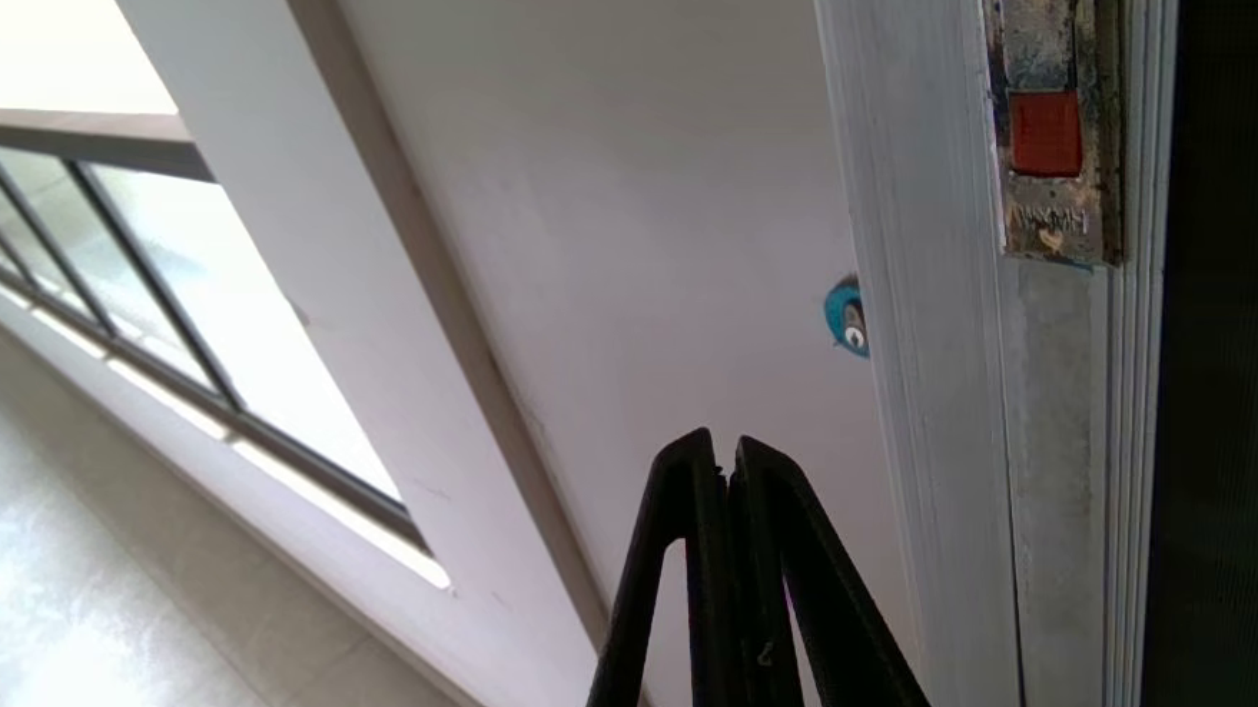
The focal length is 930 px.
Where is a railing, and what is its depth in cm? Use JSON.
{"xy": [158, 259], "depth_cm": 189.6}
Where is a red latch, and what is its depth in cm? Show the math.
Position in the image: (1044, 132)
Edges: (1044, 92), (1047, 178)
Apparent span = sqrt((1047 - 1044)^2 + (178 - 92)^2) = 86 px
Real span: about 1.6 cm
Depth = focal length * real span / apparent span = 930 * 1.6 / 86 = 17.3 cm
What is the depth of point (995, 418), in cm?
23.4
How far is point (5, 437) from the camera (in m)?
3.94
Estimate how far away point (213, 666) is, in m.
2.40
